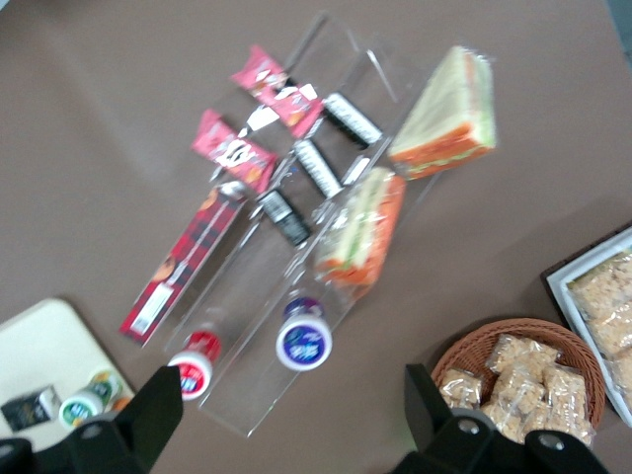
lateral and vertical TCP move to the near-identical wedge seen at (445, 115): right by 13cm; up by 14cm
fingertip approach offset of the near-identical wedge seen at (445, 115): 23cm
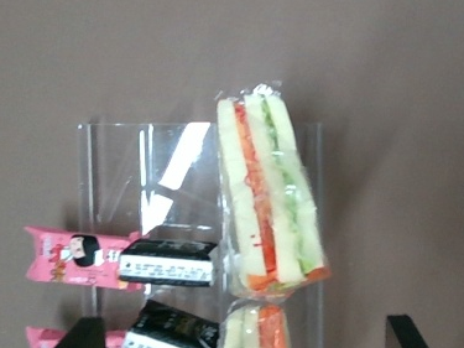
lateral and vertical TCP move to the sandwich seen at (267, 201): right by 0cm; up by 1cm
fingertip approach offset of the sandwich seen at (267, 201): 13cm
